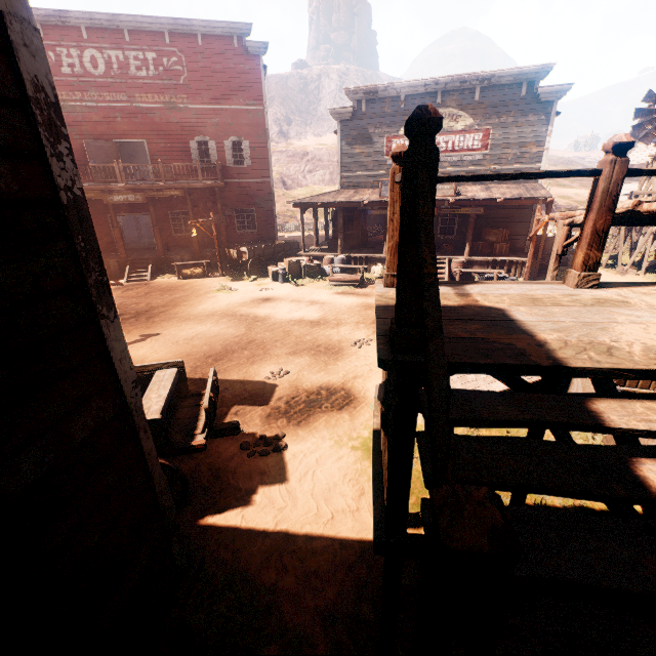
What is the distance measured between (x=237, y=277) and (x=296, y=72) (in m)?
76.6

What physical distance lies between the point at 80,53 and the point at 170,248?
34.5 ft

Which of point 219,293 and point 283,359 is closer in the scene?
point 283,359

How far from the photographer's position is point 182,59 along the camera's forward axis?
18.3 metres

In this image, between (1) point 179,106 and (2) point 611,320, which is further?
(1) point 179,106

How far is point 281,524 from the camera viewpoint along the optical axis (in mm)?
4543

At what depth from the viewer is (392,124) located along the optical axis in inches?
653

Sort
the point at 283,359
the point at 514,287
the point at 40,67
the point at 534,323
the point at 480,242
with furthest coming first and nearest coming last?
1. the point at 480,242
2. the point at 283,359
3. the point at 514,287
4. the point at 534,323
5. the point at 40,67

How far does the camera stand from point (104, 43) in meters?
17.3

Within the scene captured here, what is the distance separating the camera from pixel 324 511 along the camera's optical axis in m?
4.70

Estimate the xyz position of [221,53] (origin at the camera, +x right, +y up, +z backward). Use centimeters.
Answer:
(-600, 1552, -1856)

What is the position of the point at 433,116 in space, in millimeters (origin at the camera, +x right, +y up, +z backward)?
(453, 912, -1413)

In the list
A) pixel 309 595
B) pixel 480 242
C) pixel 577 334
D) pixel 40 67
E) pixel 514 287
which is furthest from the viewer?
pixel 480 242

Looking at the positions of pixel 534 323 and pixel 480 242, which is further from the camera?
pixel 480 242

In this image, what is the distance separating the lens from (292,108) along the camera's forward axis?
69438 millimetres

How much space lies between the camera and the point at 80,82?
1769cm

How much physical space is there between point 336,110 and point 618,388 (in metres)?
17.2

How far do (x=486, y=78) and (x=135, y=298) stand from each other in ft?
61.1

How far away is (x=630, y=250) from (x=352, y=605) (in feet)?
71.8

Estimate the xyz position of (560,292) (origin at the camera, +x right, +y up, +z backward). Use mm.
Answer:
(1971, 300, -2785)

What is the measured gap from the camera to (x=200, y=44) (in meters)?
18.2

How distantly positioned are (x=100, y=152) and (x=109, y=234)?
4639 mm

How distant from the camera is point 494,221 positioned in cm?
1688
